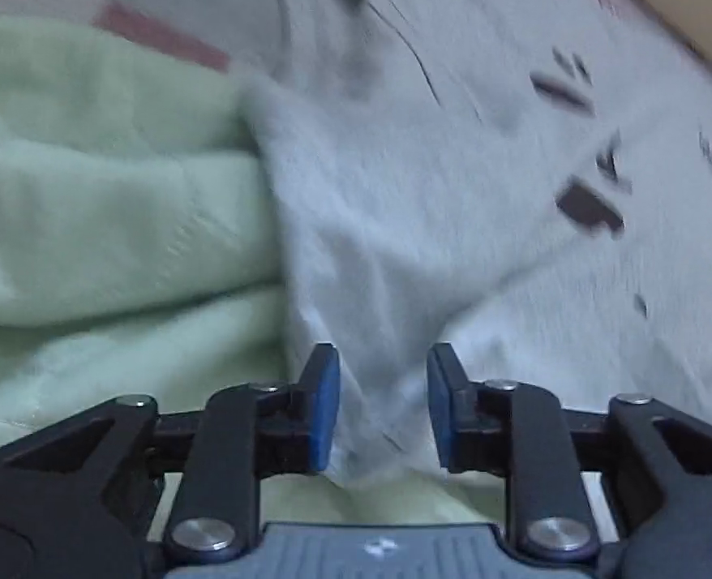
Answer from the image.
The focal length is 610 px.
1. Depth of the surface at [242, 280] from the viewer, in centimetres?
Somewhere near 18.7 centimetres.
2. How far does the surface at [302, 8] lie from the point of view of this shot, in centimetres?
Somewhere near 31.8 centimetres.
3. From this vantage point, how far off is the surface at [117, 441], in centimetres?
It's about 8.4 centimetres away.
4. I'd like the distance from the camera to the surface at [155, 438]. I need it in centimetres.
Roughly 9.3 centimetres from the viewpoint.
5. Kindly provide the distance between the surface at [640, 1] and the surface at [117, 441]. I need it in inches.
I get 28.1 inches.
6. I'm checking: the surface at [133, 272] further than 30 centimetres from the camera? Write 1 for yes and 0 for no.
0
